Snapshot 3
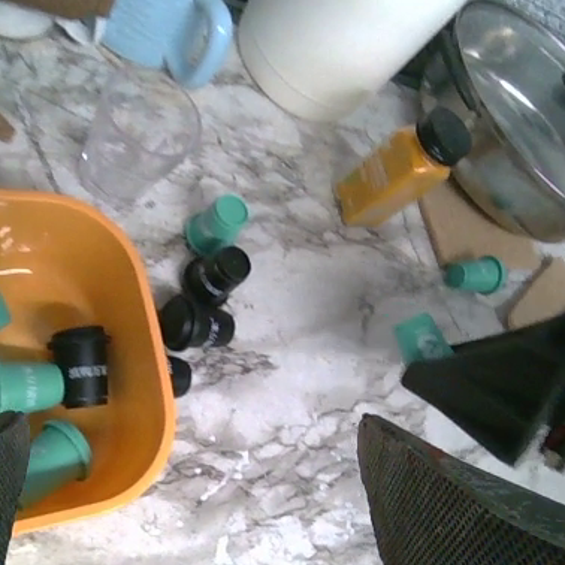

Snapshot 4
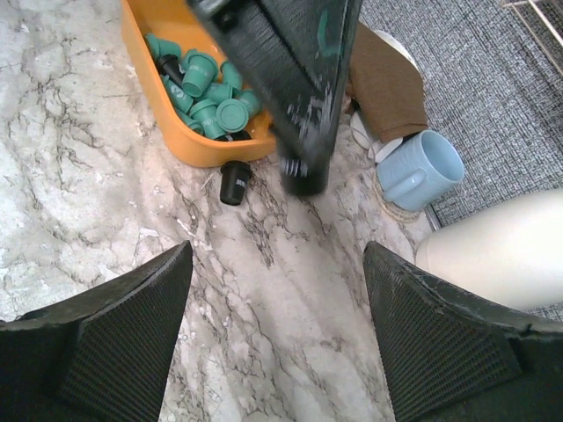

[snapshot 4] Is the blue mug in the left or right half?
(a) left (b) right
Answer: b
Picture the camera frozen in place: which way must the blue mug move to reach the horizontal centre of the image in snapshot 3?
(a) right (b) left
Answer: a
